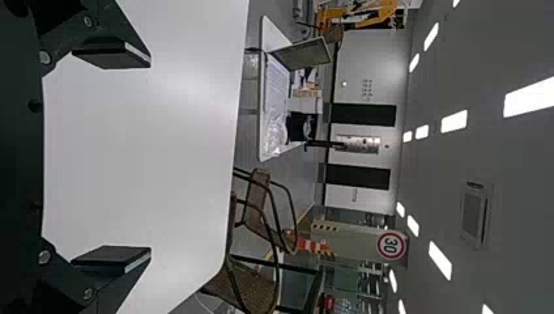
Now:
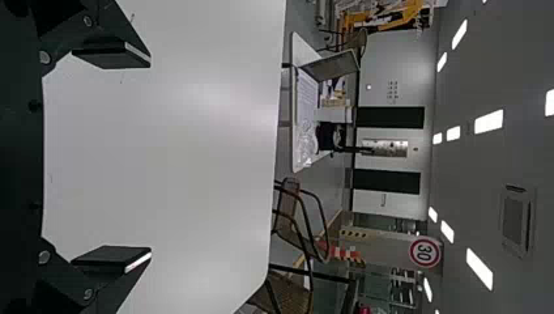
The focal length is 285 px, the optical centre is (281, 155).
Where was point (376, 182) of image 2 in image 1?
[348, 177]
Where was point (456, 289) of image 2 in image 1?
[419, 280]
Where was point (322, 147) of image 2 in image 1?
[291, 137]
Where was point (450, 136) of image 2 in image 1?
[419, 135]
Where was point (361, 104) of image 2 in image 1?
[336, 100]
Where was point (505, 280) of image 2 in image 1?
[462, 271]
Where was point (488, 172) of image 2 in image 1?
[451, 169]
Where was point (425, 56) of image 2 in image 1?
[398, 56]
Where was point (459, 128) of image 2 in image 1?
[427, 127]
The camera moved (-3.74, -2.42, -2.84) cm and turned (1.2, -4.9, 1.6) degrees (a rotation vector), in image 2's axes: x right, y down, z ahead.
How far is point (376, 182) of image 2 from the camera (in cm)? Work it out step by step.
Same point in image 1: (348, 177)
Lens distortion: small
Corrected for the turn = (348, 177) rotated by (-1.2, 4.9, -1.6) degrees = (375, 181)
Parallax in x = 375 − 376 = -1 px, too small to triangulate
Depth by eye ≈ 966.4 cm
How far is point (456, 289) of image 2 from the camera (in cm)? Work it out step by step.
Same point in image 1: (419, 280)
Lens distortion: small
Corrected for the turn = (419, 280) rotated by (-1.2, 4.9, -1.6) degrees = (456, 289)
Parallax in x = 456 − 456 = 0 px, too small to triangulate
Depth by eye ≈ 567.2 cm
